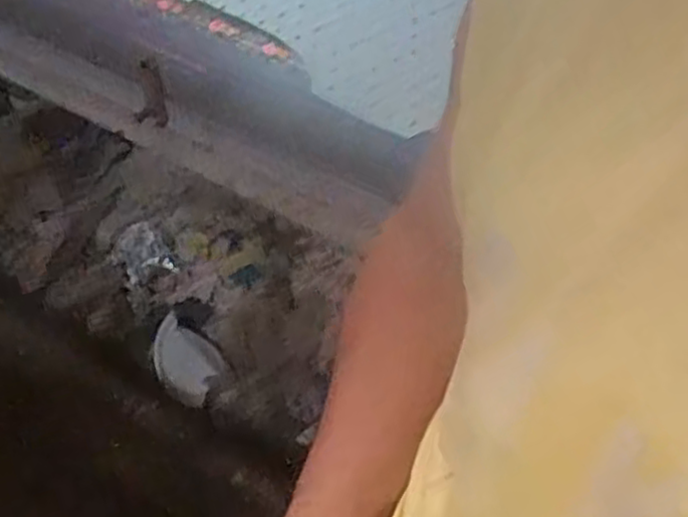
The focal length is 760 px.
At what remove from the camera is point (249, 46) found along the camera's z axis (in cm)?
85.5

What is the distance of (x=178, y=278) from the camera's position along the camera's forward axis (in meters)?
1.645

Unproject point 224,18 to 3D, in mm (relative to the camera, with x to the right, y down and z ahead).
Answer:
(-138, -276, 867)

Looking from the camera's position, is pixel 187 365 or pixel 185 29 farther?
pixel 187 365

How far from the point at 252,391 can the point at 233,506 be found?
0.225 meters

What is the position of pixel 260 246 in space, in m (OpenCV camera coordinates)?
(-0.190, -0.026, 1.713)

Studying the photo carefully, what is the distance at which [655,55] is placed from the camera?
0.244m

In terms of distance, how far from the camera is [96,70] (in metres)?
0.761

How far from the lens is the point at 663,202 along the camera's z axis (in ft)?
0.782

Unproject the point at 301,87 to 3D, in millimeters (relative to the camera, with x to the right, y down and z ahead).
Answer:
(-47, -188, 830)

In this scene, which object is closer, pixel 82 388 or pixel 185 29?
pixel 185 29

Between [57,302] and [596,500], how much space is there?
4.660 feet

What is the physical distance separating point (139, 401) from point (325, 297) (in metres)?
0.432

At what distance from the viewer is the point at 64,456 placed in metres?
1.397

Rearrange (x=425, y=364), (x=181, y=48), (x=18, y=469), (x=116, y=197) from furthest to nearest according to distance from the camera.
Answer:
(x=116, y=197) → (x=18, y=469) → (x=181, y=48) → (x=425, y=364)

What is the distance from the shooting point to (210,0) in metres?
0.897

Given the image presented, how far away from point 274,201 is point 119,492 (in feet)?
2.937

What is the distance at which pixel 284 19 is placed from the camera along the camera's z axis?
0.882m

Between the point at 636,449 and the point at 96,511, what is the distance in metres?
1.343

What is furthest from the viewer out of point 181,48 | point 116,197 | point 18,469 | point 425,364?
point 116,197

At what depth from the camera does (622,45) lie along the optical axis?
254 mm

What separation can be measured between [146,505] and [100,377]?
26.2cm

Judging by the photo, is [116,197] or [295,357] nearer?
[295,357]
